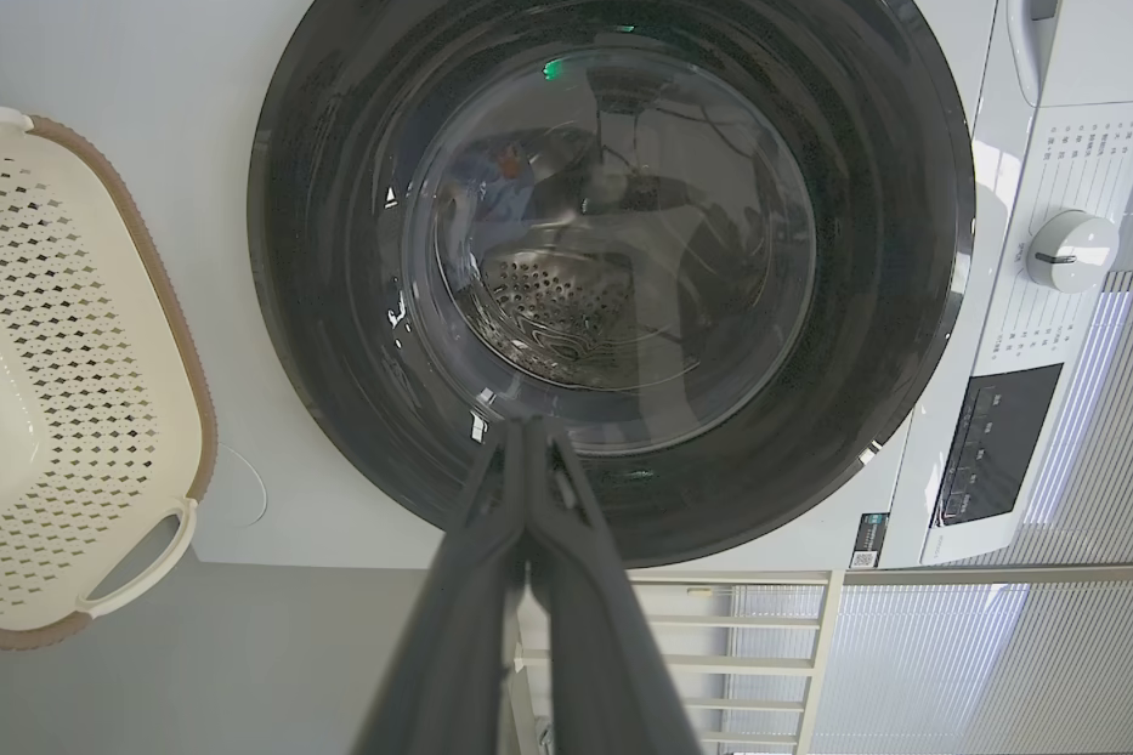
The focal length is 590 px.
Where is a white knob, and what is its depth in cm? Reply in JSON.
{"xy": [1075, 244], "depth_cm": 36.0}
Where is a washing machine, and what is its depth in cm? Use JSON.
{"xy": [589, 165], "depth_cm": 40.4}
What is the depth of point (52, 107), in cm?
39.2
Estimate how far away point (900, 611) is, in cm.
156.3
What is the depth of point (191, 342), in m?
0.441
